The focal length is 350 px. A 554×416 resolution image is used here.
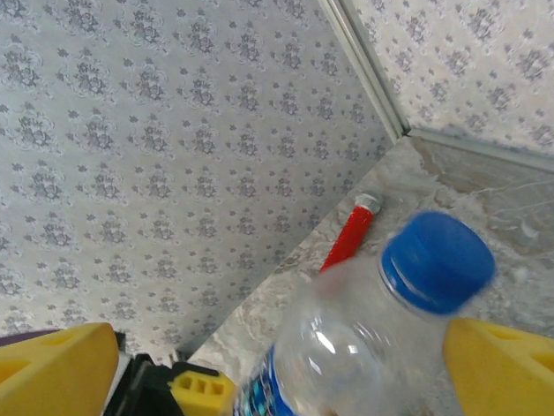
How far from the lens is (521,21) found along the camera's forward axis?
423 millimetres

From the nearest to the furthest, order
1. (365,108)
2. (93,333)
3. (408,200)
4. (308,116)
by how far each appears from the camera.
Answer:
1. (93,333)
2. (408,200)
3. (308,116)
4. (365,108)

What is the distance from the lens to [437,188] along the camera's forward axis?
0.63 metres

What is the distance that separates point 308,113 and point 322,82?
67 millimetres

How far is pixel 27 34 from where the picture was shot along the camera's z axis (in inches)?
18.55

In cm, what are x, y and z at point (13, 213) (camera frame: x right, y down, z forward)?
(-41.7, 0.8, 54.0)

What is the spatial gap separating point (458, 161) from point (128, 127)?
59.0cm

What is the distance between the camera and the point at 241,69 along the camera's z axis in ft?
2.02

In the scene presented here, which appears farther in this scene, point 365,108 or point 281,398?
point 365,108

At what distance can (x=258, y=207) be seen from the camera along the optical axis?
2.418ft

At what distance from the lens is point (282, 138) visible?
70.2 centimetres

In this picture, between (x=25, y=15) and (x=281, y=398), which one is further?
(x=25, y=15)

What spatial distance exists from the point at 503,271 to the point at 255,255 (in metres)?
0.47

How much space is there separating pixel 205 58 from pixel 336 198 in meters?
0.42

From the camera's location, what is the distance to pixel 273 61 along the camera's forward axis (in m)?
0.64

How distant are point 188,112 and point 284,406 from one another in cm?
54.2

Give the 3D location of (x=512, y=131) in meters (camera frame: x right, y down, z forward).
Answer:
(0.392, -0.128, 0.568)

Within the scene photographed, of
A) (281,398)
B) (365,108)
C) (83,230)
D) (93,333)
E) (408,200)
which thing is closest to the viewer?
(93,333)

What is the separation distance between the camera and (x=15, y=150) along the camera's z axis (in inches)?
20.13

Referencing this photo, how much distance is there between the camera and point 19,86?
0.49 meters

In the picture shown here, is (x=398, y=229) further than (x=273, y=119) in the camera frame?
No

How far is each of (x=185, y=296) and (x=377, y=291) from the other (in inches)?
26.83

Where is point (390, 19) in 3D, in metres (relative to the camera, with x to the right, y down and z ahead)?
(0.195, -0.324, 0.587)
